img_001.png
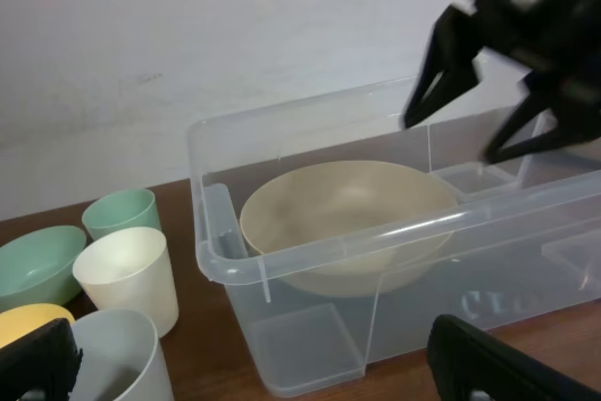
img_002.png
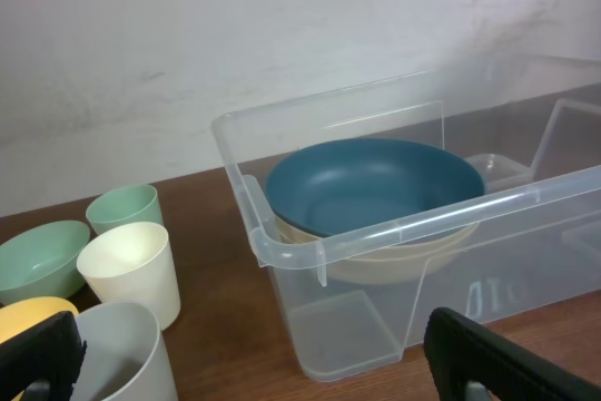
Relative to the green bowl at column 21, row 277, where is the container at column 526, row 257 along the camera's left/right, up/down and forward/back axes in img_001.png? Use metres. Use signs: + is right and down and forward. +0.45, -0.05, -0.20
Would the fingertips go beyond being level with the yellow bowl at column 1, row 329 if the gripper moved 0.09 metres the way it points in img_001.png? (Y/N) N.
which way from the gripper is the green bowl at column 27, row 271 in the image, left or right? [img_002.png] left
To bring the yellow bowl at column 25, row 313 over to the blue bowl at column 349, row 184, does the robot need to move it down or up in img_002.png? up
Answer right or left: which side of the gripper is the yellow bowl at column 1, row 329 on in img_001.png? left
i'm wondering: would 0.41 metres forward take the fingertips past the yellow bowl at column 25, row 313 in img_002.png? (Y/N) Y.
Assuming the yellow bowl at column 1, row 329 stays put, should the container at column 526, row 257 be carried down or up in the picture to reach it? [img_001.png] down
